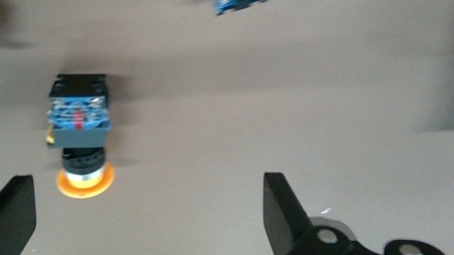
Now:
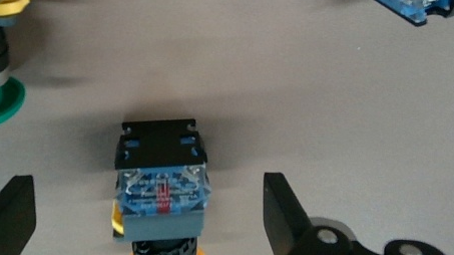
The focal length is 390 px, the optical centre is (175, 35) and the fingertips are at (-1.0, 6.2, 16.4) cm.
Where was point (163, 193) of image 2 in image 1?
[78, 114]
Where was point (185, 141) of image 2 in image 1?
[95, 84]
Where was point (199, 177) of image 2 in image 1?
[101, 104]
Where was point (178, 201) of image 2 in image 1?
[87, 120]
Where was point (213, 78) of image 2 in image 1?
[115, 47]
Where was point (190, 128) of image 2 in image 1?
[100, 78]
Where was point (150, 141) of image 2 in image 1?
[73, 83]
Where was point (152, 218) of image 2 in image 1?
[71, 131]
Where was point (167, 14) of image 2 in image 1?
[85, 5]
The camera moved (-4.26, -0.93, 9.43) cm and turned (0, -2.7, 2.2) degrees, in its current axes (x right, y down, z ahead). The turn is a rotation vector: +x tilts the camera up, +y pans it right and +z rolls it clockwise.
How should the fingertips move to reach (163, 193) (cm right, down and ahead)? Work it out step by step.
Same point in image 1: (78, 114)
Lens distortion: small
With the camera's turn undone = (78, 114) rotated by (0, 2.7, -2.2) degrees = (100, 116)
Disparity in y = 116 - 193 = -77 px
Pixels from centre = 116 - 35 = 81 px
Depth = (focal length × move down - pixels from centre × move ahead) / disparity = (390 × (-0.93) - 81 × 9.43) / (-77) = (-362.7 - 763.83) / (-77) = -1126.53 / (-77) = 14.6 cm
Right of the camera = (x - centre x) × depth / focal length = (163 - 175) × 14.6 / 390 = -0.4 cm
Down from the camera = (y - centre y) × depth / focal length = (193 - 35) × 14.6 / 390 = 5.9 cm
From the fingertips = (right, down, depth) - fingertips = (-0.4, 5.9, 14.6) - (-1.0, 6.2, 16.4) = (0.6, -0.3, -1.8) cm
Between the fingers? yes
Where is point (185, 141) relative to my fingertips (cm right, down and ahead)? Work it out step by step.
Same point in image 1: (95, 84)
Lens distortion: small
With the camera's turn undone = (95, 84) rotated by (0, 2.7, -2.2) degrees = (116, 86)
Disparity in x = 116 - 185 = -69 px
Pixels from centre = 116 - 175 = -59 px
Depth = (focal length × move right - pixels from centre × move ahead) / disparity = (390 × (-4.26) - (-59) × 9.43) / (-69) = (-1661.4 - (-556.37)) / (-69) = -1105.03 / (-69) = 16.0 cm
Right of the camera = (x - centre x) × depth / focal length = (185 - 175) × 16.0 / 390 = 0.4 cm
Down from the camera = (y - centre y) × depth / focal length = (141 - 35) × 16.0 / 390 = 4.3 cm
From the fingertips = (right, down, depth) - fingertips = (0.4, 4.3, 16.0) - (-1.0, 6.2, 16.4) = (1.4, -1.9, -0.4) cm
Between the fingers? no
